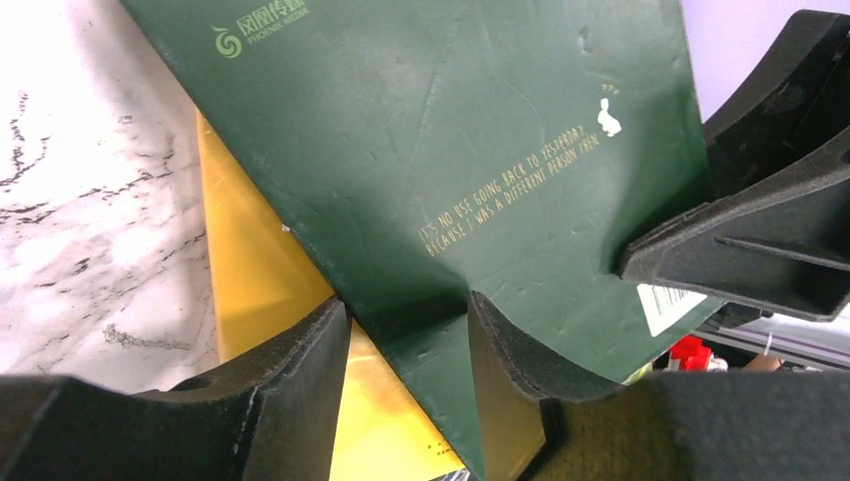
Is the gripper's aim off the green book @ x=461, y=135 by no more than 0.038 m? No
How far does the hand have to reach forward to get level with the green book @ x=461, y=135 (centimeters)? 3.0 cm
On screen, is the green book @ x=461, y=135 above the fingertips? Yes
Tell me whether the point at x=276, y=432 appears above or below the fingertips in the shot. Below
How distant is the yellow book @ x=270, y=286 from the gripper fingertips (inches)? 1.8 in
